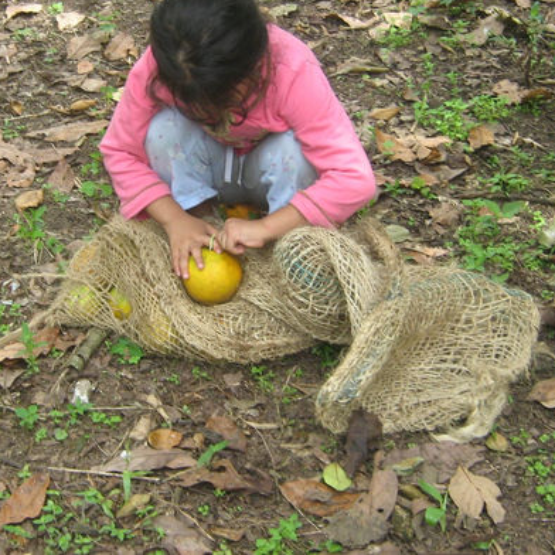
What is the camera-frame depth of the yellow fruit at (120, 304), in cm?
281.6
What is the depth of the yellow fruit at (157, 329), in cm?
270.5
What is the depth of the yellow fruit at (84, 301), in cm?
283.2
